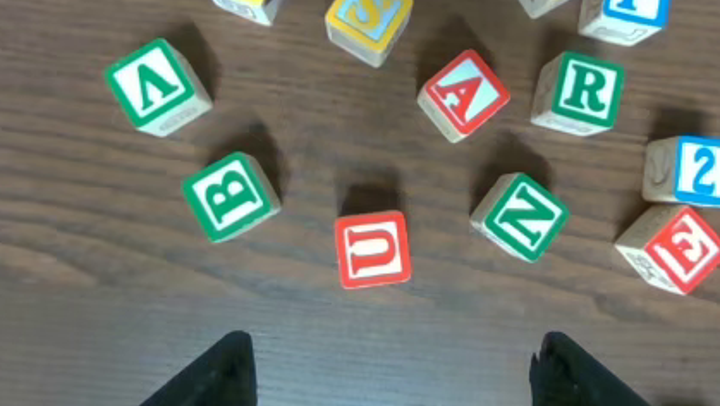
**From the camera's view, which way should the gripper move to reach the cube seen at (152,79): right or left?
1) left 2) right**
1

**Does hugging the left side of the frame give more or less clearance from the cube seen at (152,79) than hugging the right side?
1) more 2) less**
2

